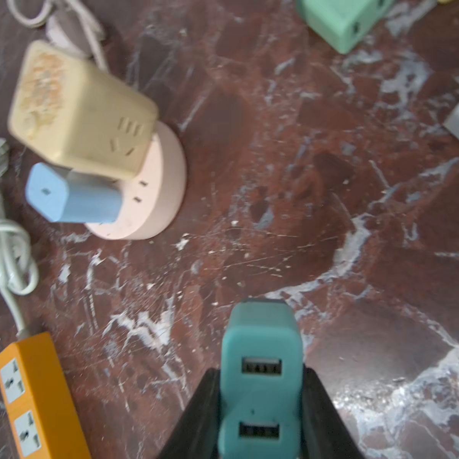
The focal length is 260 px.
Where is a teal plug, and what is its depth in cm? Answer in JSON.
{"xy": [340, 20], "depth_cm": 14.5}
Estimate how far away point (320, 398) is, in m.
0.076
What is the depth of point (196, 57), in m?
0.213
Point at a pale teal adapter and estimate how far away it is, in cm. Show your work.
Location: (262, 365)
Endpoints: (220, 378), (302, 381)
Size in pixels = √((302 − 220)² + (381 − 378)²) = 82 px
Real size ≈ 2.5 cm
Depth = focal length × real size ÷ size in pixels = 260 × 2.5 ÷ 82 = 7.9 cm
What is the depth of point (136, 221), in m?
0.199
